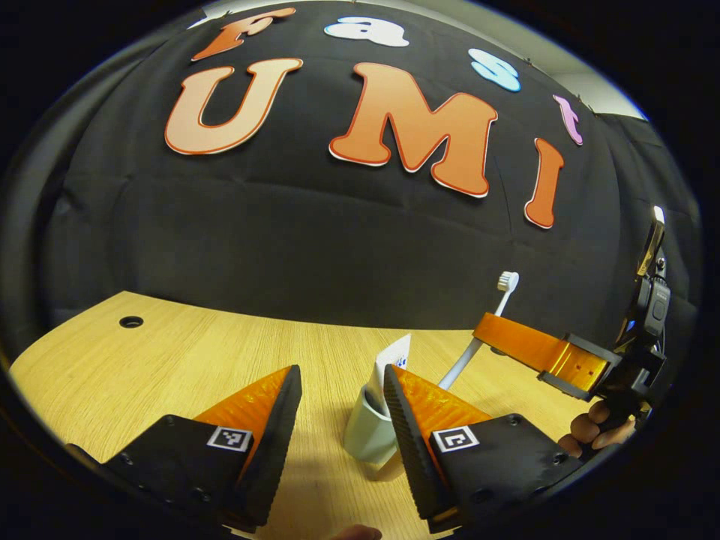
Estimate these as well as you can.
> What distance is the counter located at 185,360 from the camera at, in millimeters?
281 millimetres
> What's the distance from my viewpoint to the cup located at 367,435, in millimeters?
180 millimetres
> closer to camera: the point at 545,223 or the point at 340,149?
the point at 340,149
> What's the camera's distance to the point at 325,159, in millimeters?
411 millimetres
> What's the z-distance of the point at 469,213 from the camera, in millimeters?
500 millimetres
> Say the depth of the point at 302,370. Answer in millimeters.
356 millimetres
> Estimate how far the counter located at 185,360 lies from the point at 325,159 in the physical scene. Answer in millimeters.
475 millimetres
